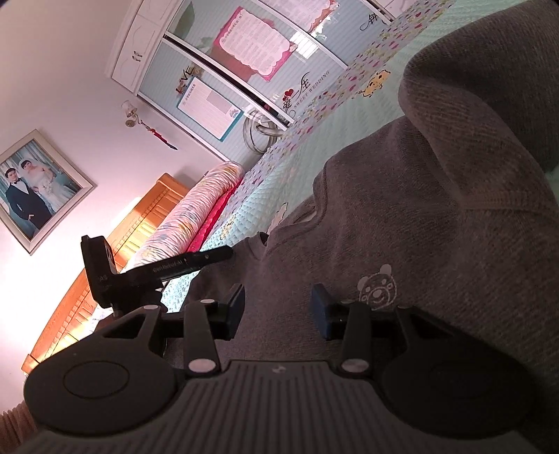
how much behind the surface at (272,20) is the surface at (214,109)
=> 0.60 m
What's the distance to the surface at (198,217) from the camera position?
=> 1.31 m
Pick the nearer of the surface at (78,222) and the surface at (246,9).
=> The surface at (78,222)
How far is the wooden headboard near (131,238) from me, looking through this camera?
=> 1.41 m
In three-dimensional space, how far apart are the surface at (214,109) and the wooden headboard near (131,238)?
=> 1.43 m
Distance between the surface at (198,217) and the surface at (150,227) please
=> 0.46 m
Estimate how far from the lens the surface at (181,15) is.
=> 1.62 m
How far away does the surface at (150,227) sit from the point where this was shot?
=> 1.52 m
